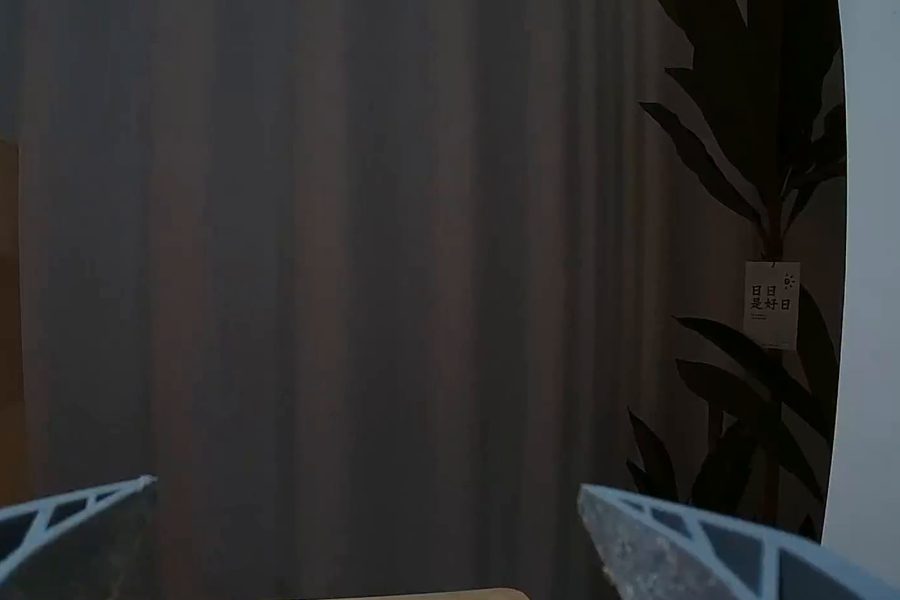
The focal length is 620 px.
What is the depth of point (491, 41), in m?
1.063
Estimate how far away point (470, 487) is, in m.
1.086
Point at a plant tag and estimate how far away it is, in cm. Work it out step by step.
Location: (767, 281)
Edge pixels: (768, 348), (773, 261)
Size in pixels = sqrt((773 - 768)**2 + (348 - 261)**2) = 87 px
Real size ~ 12.5 cm
Distance from the camera = focal length * real size / size in pixels = 620 * 12.5 / 87 = 89.1 cm
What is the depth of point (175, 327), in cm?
101.4
